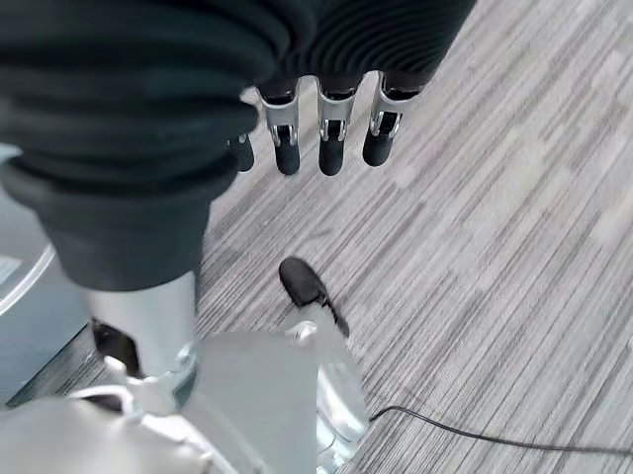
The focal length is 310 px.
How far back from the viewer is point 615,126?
2.218 feet

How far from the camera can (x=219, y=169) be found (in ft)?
0.204

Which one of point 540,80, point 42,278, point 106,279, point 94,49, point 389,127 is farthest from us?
point 540,80

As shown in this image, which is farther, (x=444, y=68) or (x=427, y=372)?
(x=444, y=68)

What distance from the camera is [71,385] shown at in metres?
0.561

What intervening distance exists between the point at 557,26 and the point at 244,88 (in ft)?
3.522

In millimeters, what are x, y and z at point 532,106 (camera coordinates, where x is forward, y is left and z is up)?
(695, -511, 323)

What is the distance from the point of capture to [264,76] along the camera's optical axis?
62mm

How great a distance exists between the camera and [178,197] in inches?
2.25

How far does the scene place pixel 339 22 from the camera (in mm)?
64

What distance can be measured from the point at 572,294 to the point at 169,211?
0.777 meters

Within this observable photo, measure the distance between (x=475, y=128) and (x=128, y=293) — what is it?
2.610ft

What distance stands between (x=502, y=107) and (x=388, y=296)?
0.504m

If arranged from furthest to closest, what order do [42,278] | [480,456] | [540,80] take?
[540,80]
[480,456]
[42,278]

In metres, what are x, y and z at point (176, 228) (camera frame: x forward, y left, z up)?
(0.062, 0.025, 0.004)

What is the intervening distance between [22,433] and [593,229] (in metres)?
0.882

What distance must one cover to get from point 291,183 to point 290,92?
0.543 metres

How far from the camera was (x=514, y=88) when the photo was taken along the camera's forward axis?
708 mm

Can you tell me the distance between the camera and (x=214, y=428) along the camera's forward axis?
188 millimetres

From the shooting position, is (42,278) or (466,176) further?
(466,176)

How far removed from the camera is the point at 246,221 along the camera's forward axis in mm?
644

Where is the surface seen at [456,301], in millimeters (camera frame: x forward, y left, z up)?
(603, -297, -97)
